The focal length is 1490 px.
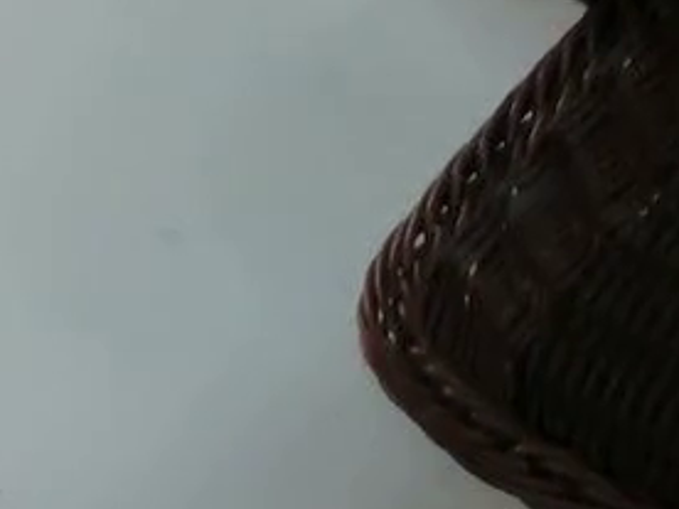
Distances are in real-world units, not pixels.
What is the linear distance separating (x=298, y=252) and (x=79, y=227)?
6.6 centimetres

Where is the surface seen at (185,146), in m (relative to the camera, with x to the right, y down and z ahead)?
(-0.047, -0.033, 0.458)

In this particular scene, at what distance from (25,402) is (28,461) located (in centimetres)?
1.8

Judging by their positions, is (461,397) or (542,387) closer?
(461,397)

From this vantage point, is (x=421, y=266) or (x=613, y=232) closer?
(x=421, y=266)

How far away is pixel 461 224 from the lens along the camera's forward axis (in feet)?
1.23

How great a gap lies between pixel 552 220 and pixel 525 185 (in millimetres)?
20

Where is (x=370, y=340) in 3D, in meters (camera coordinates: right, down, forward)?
(0.007, 0.020, 0.356)

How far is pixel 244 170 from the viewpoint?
45.4cm

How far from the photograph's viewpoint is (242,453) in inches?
16.28

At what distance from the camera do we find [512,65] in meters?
0.47

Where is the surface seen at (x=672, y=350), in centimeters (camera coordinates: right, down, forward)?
(9.0, 2.6, 41.4)

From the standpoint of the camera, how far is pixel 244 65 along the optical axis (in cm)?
47.1

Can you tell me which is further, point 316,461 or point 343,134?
point 343,134

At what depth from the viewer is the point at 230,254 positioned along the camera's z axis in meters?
0.44

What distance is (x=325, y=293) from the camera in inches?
17.14

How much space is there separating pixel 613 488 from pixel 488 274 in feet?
0.23

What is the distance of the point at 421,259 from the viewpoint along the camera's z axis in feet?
1.21

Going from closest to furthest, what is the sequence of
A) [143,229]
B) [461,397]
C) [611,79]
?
1. [461,397]
2. [611,79]
3. [143,229]

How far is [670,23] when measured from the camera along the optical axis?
0.41 meters

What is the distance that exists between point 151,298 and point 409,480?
0.09m

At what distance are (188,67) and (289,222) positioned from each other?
2.53 inches

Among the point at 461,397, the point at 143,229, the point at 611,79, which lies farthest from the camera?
the point at 143,229
